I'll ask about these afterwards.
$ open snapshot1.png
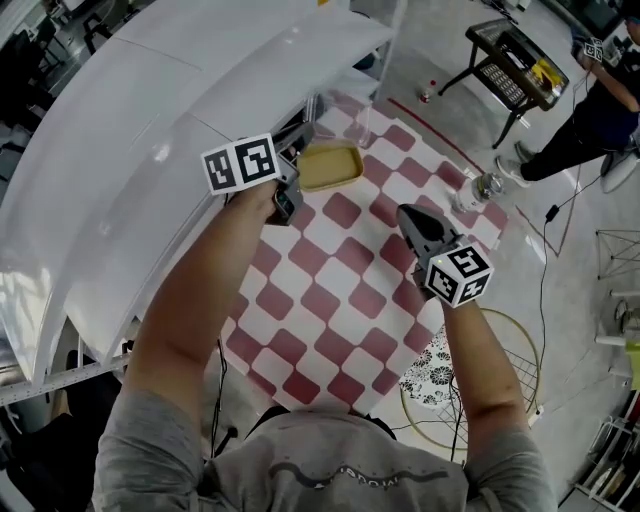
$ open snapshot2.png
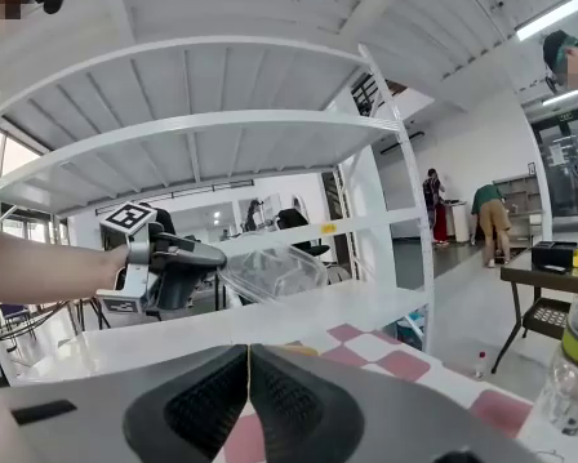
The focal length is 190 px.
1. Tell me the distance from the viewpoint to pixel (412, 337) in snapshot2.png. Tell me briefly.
46.6 inches from the camera.
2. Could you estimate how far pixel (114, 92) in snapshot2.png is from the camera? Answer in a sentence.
That's 23.5 inches.
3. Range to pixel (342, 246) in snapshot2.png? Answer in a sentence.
Its depth is about 143.9 inches.
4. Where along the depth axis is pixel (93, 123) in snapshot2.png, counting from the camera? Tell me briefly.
27.1 inches from the camera.
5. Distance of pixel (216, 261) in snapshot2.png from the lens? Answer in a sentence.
The depth is 10.7 inches.
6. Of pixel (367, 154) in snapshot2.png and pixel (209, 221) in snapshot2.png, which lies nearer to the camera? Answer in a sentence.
Pixel (367, 154) in snapshot2.png sits closer.
